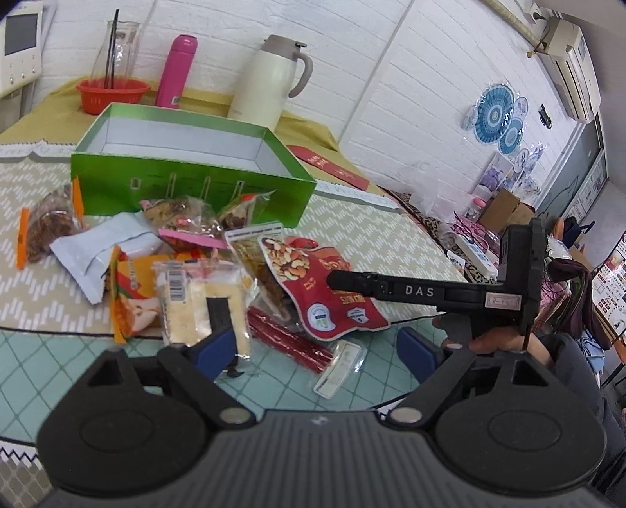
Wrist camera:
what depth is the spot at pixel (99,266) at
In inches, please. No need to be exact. 7 inches
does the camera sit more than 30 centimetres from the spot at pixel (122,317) nope
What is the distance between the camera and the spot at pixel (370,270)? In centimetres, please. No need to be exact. 38 centimetres
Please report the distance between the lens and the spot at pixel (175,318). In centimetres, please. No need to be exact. 17 centimetres
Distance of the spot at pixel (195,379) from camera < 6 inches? yep
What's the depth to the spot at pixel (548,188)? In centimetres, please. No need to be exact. 170 centimetres
